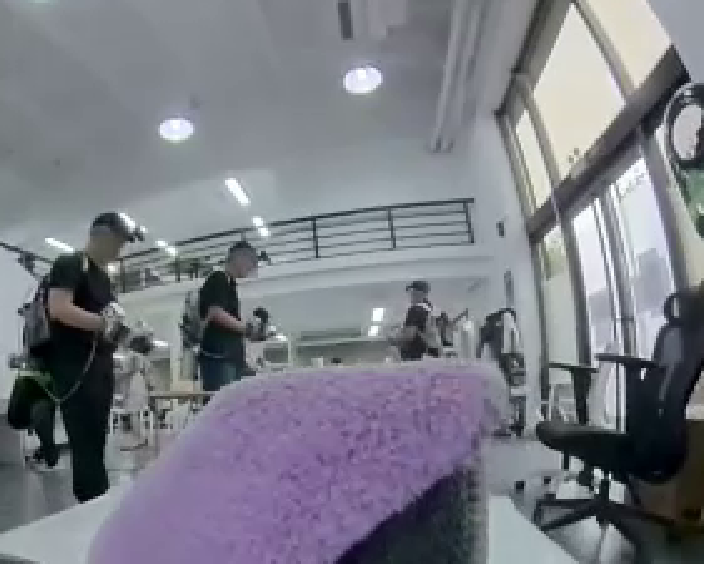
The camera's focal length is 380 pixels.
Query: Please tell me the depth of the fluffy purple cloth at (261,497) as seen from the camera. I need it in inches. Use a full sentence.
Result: Seen from the camera, the fluffy purple cloth at (261,497) lies at a depth of 2.4 in.
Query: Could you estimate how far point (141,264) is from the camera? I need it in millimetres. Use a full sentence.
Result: Along the camera's viewing axis, point (141,264) is 6086 mm out.
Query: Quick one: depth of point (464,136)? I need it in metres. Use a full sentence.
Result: Point (464,136) lies at roughly 6.136 m from the camera.
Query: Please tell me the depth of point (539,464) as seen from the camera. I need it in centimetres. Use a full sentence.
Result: Point (539,464) has a depth from the camera of 263.8 cm.
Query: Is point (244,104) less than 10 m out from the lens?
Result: yes
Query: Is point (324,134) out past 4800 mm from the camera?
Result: yes
